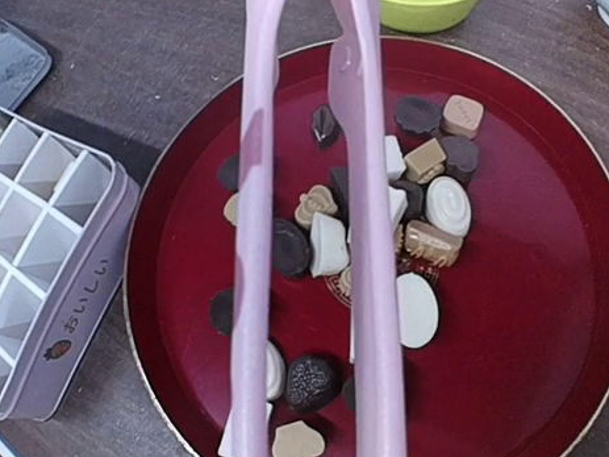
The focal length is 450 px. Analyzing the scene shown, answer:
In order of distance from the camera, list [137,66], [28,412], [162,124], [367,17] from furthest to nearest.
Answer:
[137,66] → [162,124] → [28,412] → [367,17]

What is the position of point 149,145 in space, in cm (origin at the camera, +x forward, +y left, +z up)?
(31.5, 11.5, 6.2)

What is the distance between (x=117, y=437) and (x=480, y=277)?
0.798 feet

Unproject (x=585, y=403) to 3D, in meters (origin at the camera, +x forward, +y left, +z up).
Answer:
(0.195, -0.153, -0.092)

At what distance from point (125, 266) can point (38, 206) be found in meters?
0.07

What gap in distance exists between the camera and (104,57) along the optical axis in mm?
363

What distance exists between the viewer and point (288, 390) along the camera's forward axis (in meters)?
0.22

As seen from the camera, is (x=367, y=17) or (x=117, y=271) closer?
(x=367, y=17)

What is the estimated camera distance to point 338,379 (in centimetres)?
22.7

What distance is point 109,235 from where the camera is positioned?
0.25 metres

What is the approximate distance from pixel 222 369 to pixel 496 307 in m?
0.16

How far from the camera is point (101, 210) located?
238 millimetres

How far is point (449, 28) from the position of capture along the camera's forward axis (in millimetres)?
316

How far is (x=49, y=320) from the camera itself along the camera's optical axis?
8.89 inches

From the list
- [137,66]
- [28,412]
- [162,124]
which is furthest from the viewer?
[137,66]

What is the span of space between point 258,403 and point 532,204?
0.800 ft

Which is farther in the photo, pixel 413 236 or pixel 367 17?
pixel 413 236

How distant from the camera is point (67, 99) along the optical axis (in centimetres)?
35.2

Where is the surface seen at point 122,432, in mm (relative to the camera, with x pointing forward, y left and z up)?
(243, 114, -126)

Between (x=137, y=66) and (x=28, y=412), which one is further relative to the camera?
(x=137, y=66)

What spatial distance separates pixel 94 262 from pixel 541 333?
26.7cm

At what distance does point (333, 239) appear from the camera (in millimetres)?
240

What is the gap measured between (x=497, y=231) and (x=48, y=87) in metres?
0.40
